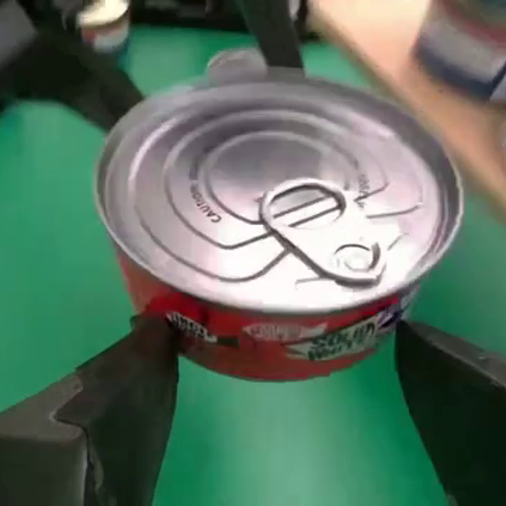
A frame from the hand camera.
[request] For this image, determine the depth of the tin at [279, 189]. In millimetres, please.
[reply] About 105 mm
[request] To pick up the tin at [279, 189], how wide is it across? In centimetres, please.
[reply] About 8.2 cm
